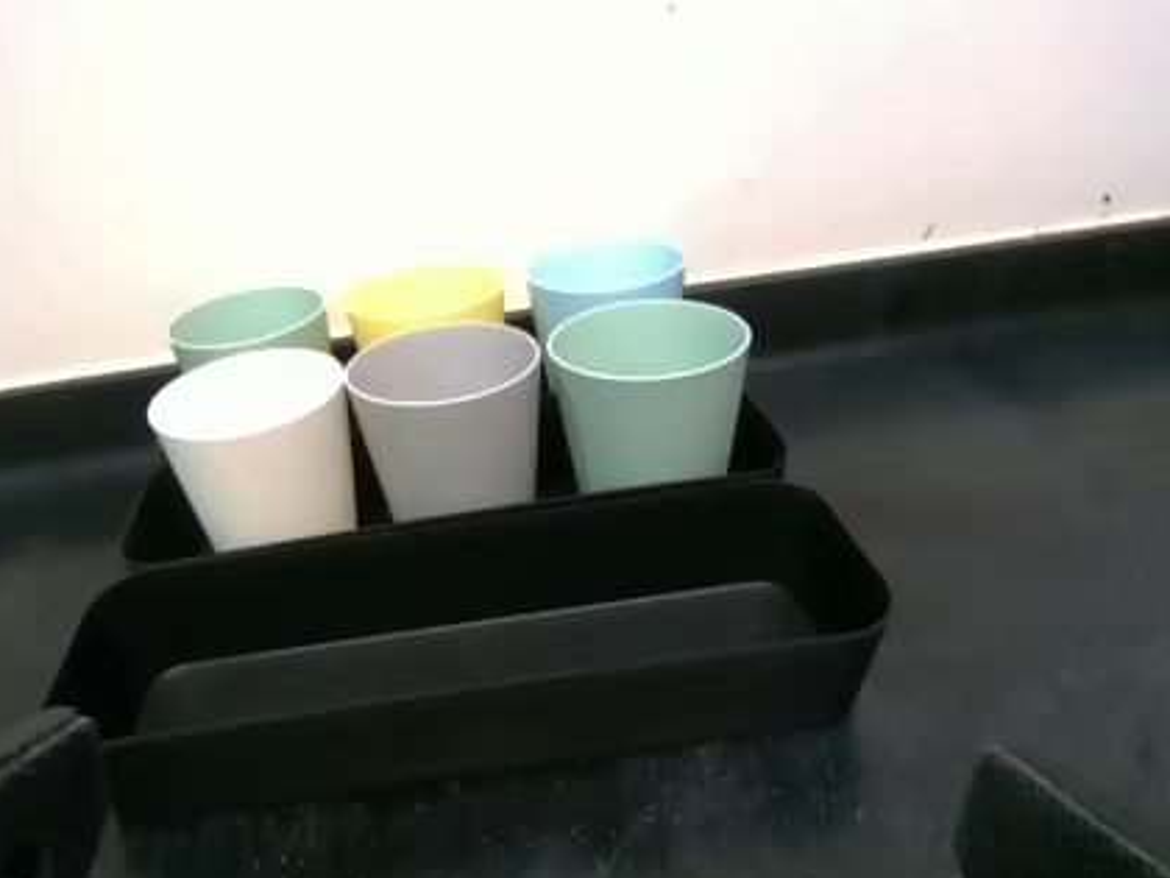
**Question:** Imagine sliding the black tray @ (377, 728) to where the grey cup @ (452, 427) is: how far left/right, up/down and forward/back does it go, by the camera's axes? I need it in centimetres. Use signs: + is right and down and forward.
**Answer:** (+2.0, -9.5, +6.2)

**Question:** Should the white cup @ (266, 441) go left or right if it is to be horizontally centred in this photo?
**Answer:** right

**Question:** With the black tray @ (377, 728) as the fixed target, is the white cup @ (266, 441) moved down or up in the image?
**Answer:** down

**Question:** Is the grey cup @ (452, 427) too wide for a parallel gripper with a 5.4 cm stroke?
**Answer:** yep

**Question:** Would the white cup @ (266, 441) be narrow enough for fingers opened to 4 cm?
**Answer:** nope

